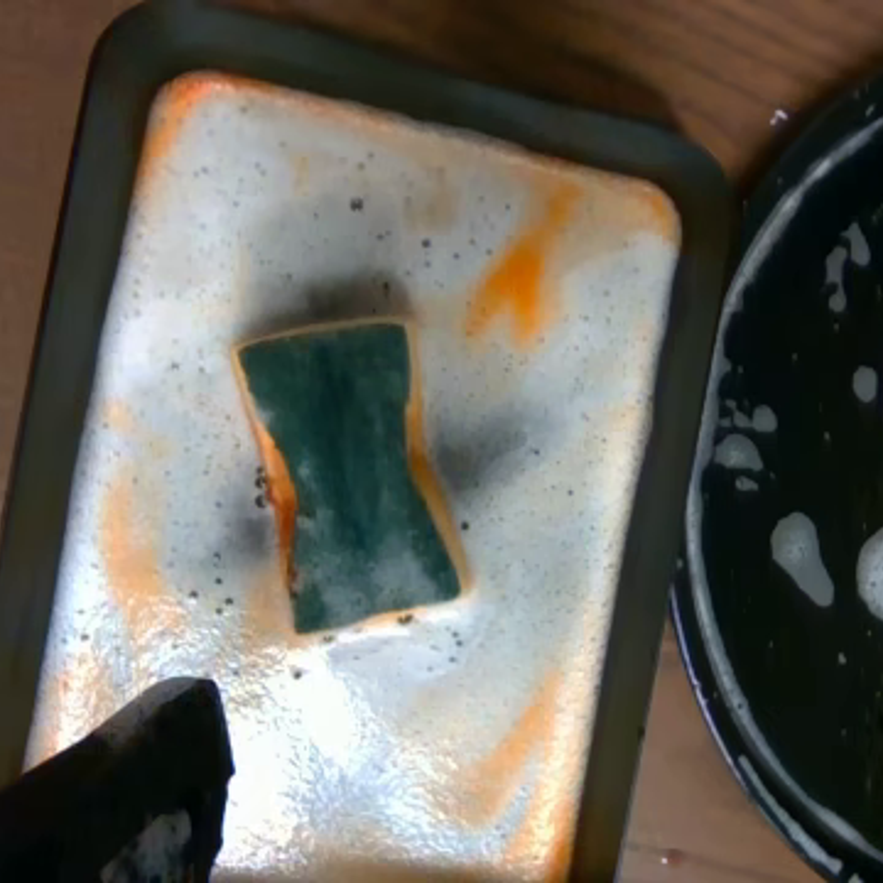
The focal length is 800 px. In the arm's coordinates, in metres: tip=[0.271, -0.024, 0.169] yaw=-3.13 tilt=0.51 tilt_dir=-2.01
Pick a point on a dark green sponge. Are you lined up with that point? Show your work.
Dark green sponge: at (349, 479)
Where the gripper would land: (425, 553)
Error right in the picture: about -0.023 m
Error up in the picture: about 0.022 m
Picture right, in the arm's axes = (cos(yaw), sin(yaw)) = (cos(-3.13), sin(-3.13)) = (-1.000, -0.012)
Picture up, in the arm's axes = (-sin(yaw), cos(yaw)) = (0.012, -1.000)
Move = error right * picture right + error up * picture up = -0.023 * (-1.000, -0.012) + 0.022 * (0.012, -1.000) = (0.023, -0.022) m
Goal = tip + move = (0.271, -0.024) + (0.023, -0.022) = (0.294, -0.046) m
Length of the move = sqrt(0.023^2 + (-0.022)^2) = 0.032 m
Lined up (within 0.02 m)? 0.032 >= 0.02, so no
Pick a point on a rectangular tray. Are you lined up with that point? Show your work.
Rectangular tray: at (33, 467)
Where the gripper would land: (425, 553)
Error right in the picture: about -0.116 m
Error up in the picture: about 0.024 m
Picture right, in the arm's axes = (cos(yaw), sin(yaw)) = (cos(-3.13), sin(-3.13)) = (-1.000, -0.012)
Picture up, in the arm's axes = (-sin(yaw), cos(yaw)) = (0.012, -1.000)
Move = error right * picture right + error up * picture up = -0.116 * (-1.000, -0.012) + 0.024 * (0.012, -1.000) = (0.116, -0.023) m
Goal = tip + move = (0.271, -0.024) + (0.116, -0.023) = (0.387, -0.047) m
Length of the move = sqrt(0.116^2 + (-0.023)^2) = 0.118 m
Lined up (within 0.02 m)? 0.118 >= 0.02, so no
